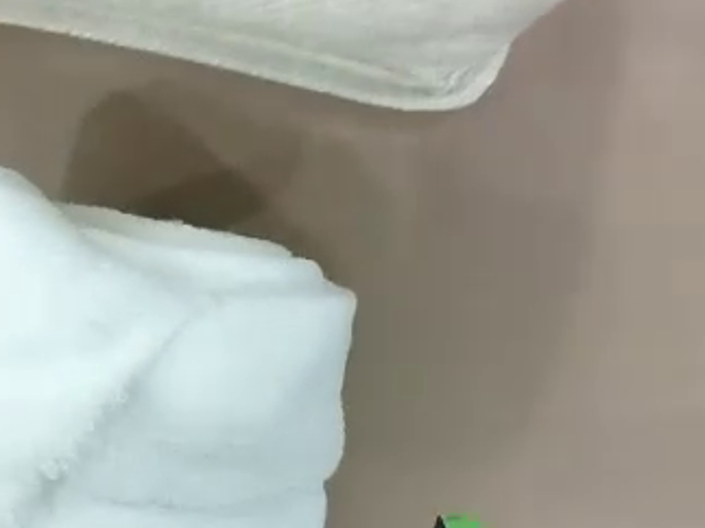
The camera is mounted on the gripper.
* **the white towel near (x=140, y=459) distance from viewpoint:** 0.113 metres
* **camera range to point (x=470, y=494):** 0.196 metres
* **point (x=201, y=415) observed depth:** 0.114 metres
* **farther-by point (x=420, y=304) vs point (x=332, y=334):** 0.068 metres
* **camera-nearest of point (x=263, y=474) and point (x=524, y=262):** point (x=263, y=474)
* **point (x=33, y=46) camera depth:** 0.179 metres
